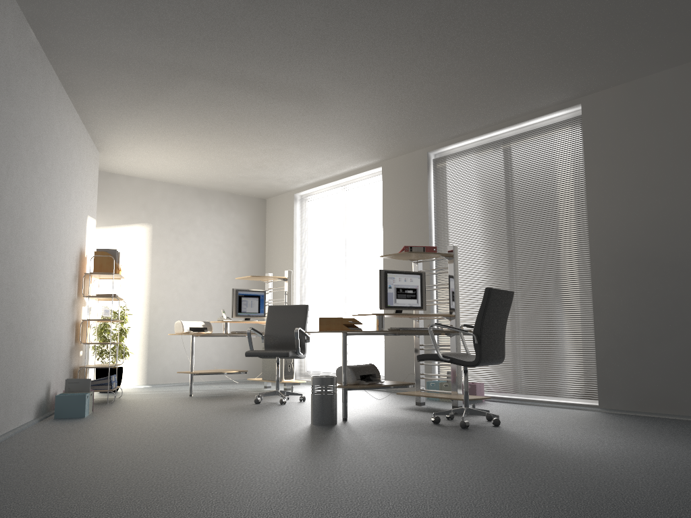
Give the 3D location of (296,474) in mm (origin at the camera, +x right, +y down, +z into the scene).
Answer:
(-244, 1075, 2983)

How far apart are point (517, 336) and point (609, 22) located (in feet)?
10.3

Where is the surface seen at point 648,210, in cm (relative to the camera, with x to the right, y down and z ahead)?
(267, -42, 526)

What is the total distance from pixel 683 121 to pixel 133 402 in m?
5.96

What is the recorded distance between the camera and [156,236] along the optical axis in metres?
8.75

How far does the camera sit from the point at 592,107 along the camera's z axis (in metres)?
5.74

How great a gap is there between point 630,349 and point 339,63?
3563 mm

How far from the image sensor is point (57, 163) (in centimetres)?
539

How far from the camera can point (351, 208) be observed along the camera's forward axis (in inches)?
340

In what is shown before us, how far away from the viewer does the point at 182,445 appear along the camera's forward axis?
12.5ft

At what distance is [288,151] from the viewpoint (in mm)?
7487

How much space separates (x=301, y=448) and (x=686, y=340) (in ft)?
11.1

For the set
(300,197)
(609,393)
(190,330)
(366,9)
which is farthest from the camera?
(300,197)

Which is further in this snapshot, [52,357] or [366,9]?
[52,357]

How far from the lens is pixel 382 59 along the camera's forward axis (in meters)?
5.02

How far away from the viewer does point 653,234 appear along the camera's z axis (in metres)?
5.21

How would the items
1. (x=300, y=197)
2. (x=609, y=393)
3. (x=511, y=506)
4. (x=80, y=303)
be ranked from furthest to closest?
(x=300, y=197) > (x=80, y=303) > (x=609, y=393) > (x=511, y=506)

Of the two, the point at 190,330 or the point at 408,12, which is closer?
the point at 408,12

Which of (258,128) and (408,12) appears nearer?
(408,12)

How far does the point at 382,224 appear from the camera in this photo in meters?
8.12

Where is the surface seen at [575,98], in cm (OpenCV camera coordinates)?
(225, -157, 585)

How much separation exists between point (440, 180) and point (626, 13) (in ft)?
10.3

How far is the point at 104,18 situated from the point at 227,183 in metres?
4.73
